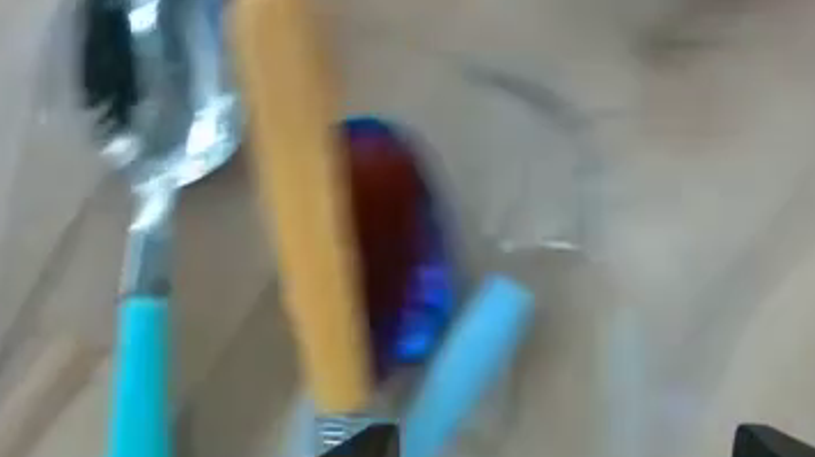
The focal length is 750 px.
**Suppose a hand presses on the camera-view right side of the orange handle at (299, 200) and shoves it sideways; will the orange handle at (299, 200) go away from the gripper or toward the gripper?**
away from the gripper

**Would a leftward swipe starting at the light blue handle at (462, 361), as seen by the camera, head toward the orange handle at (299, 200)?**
yes

